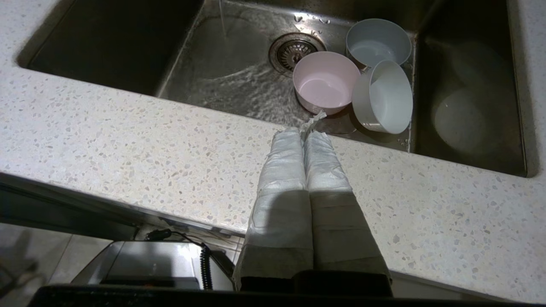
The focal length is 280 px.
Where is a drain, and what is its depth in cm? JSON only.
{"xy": [294, 45], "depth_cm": 55.6}
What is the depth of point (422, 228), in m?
0.203
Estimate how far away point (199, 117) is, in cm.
23.9
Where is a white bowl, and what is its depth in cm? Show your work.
Position in the image: (326, 73)
Edge pixels: (313, 112), (333, 52)
Apparent span = √((333 - 313)² + (112 - 52)²) = 63 px
Real span ≈ 11.2 cm
Depth = focal length · real span / apparent span = 280 · 11.2 / 63 = 49.8 cm
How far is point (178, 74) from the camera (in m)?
0.538
